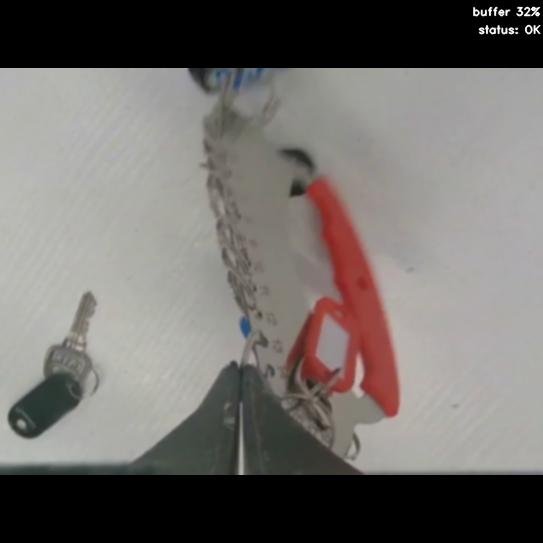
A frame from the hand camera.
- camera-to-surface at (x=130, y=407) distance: 263 mm
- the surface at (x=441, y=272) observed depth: 258 mm
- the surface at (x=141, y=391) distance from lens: 262 mm
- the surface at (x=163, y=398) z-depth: 263 mm
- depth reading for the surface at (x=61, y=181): 250 mm
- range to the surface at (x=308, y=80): 248 mm
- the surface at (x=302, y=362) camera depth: 158 mm
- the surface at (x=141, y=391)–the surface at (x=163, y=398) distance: 12 mm
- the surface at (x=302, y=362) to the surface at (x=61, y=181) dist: 165 mm
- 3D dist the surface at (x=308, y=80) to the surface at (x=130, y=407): 189 mm
